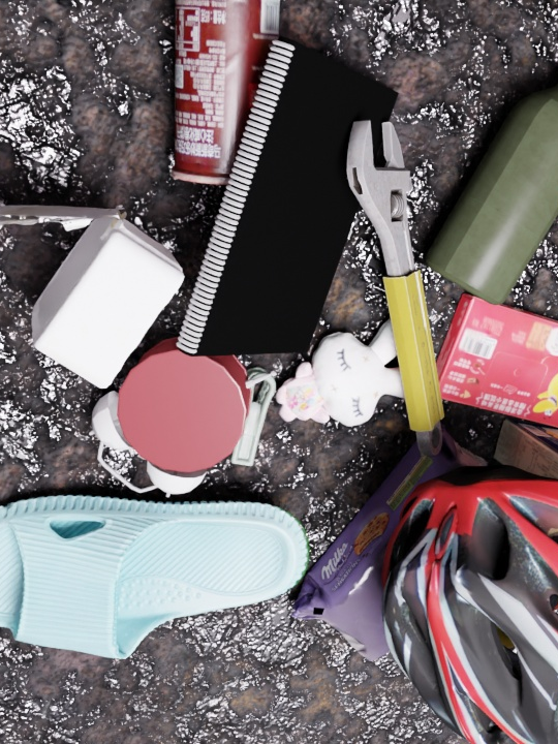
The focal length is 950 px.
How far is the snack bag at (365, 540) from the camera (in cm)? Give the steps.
Opposite edges: (445, 430), (340, 633)
Physical size ≈ 19.6 cm
Size in pixels = sqrt((445 - 340)^2 + (633 - 430)^2) = 229 px
Distance = focal length * physical size / size in pixels = 950 * 19.6 / 229 = 81.3 cm
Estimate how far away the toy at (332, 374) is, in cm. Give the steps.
Opposite edges: (275, 394), (403, 394)
Physical size ≈ 10.1 cm
Size in pixels = 403 - 275 = 128 px
Distance = focal length * physical size / size in pixels = 950 * 10.1 / 128 = 75.0 cm
